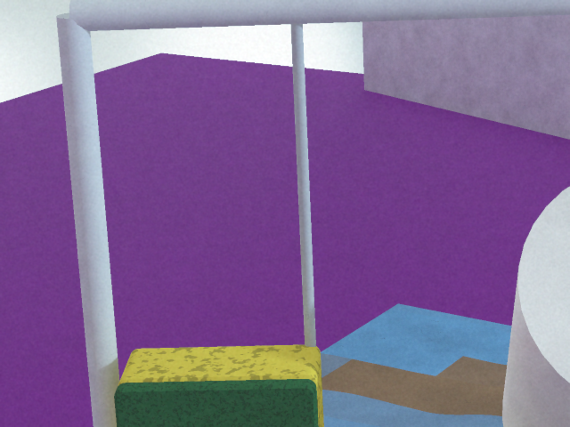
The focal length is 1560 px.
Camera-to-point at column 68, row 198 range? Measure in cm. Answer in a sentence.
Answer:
Looking through the camera, the point at column 68, row 198 is about 466.5 centimeters away.
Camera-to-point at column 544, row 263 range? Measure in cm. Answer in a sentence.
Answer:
Looking through the camera, the point at column 544, row 263 is about 47.7 centimeters away.
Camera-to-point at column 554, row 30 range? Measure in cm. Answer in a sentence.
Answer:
Looking through the camera, the point at column 554, row 30 is about 499.6 centimeters away.
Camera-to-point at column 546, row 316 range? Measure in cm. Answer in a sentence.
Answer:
Looking through the camera, the point at column 546, row 316 is about 46.8 centimeters away.
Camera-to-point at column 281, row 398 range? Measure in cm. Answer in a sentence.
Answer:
Looking through the camera, the point at column 281, row 398 is about 48.8 centimeters away.
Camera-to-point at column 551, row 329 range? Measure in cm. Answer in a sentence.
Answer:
Looking through the camera, the point at column 551, row 329 is about 46.6 centimeters away.
